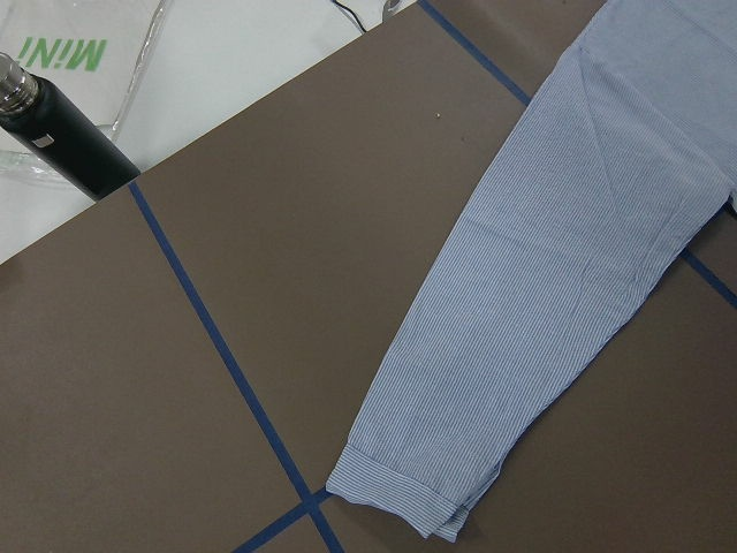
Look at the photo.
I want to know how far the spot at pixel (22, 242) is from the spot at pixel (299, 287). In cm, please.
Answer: 42.7 cm.
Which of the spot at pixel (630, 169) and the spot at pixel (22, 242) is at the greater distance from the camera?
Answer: The spot at pixel (22, 242).
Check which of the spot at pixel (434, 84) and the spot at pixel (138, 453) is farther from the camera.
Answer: The spot at pixel (434, 84).
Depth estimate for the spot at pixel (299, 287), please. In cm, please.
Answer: 53.0 cm.
